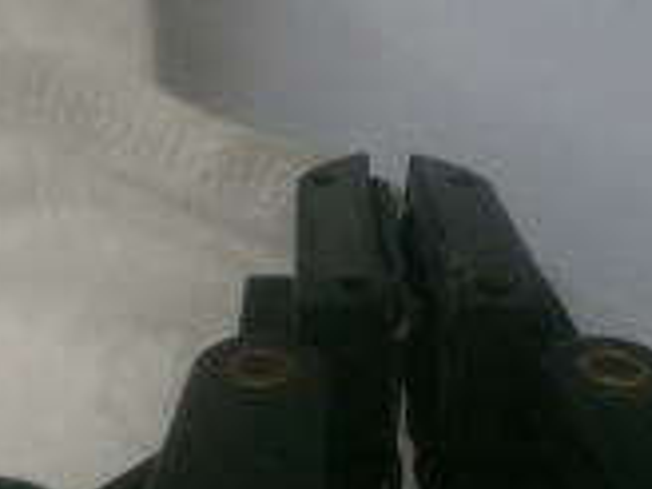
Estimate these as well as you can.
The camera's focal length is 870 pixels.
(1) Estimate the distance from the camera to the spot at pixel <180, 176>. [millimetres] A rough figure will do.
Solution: about 113 mm
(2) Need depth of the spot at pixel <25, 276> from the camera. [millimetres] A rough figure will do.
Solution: about 103 mm
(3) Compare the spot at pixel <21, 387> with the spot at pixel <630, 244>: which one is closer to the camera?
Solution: the spot at pixel <21, 387>
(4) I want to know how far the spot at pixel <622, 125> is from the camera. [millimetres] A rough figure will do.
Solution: about 154 mm
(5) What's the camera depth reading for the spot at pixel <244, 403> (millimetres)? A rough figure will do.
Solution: about 66 mm
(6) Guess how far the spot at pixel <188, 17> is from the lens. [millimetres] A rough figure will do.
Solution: about 152 mm
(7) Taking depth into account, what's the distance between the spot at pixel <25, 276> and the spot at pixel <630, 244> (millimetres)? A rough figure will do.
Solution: about 96 mm
